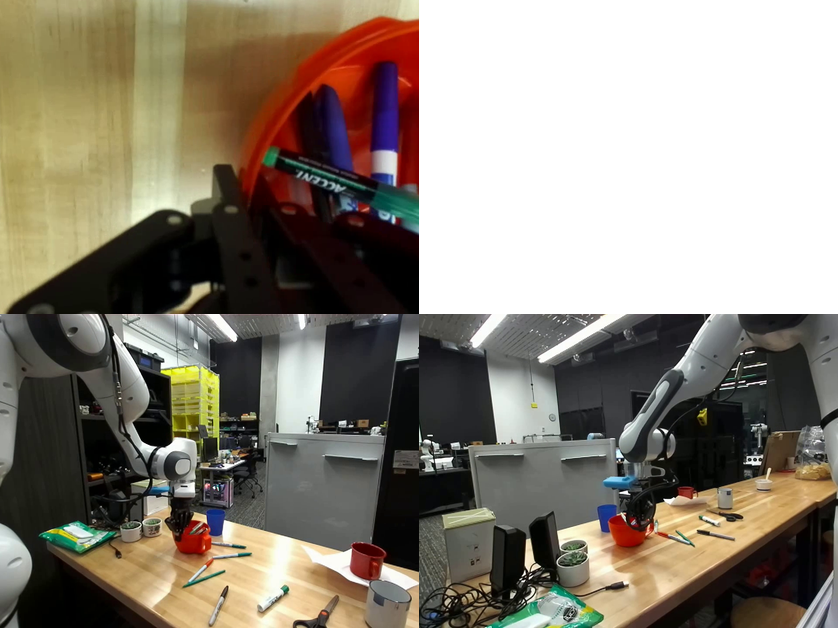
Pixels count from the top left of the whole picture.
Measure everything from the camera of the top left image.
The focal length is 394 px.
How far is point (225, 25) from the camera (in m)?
0.206
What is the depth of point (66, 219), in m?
0.245
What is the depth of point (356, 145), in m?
0.193
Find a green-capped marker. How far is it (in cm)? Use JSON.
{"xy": [323, 178], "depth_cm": 16.0}
